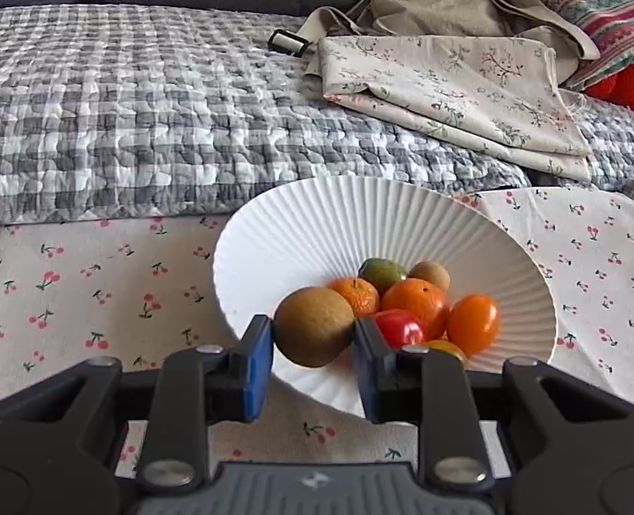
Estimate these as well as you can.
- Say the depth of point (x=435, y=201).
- Roughly 368 mm.
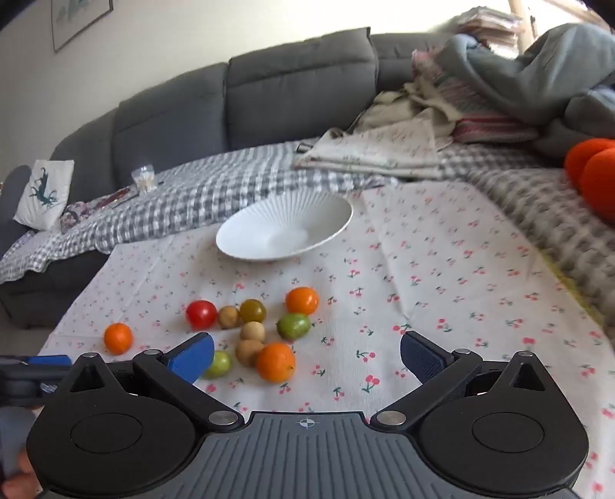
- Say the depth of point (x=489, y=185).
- Roughly 405 mm.
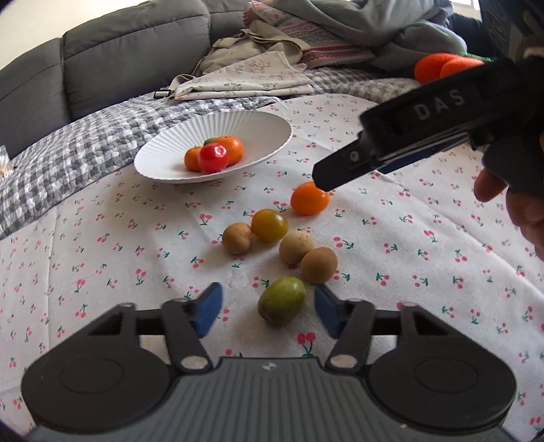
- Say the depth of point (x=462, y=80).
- Roughly 62 mm.
